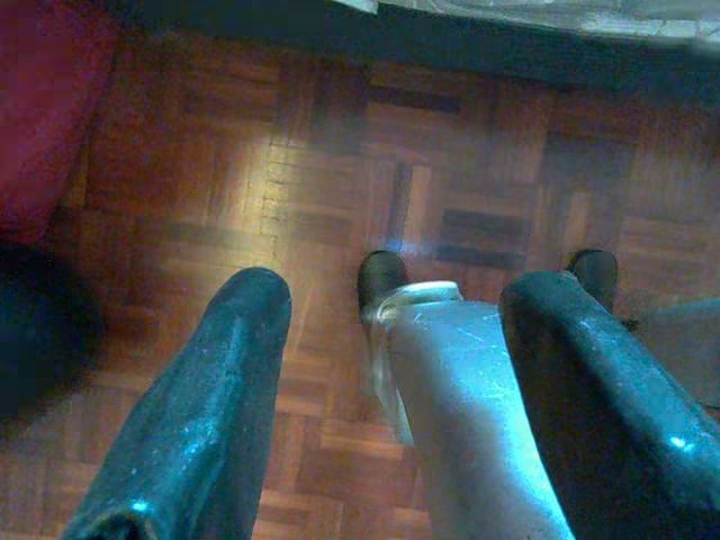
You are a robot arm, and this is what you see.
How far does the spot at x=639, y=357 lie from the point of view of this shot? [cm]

6.7 centimeters.

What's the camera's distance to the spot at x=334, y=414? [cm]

67.2 centimeters.

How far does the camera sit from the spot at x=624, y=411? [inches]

2.4 inches.

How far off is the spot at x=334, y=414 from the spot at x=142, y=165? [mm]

446 millimeters.

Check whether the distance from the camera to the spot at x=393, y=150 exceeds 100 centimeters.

No.

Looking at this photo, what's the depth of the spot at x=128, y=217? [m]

0.644 meters.

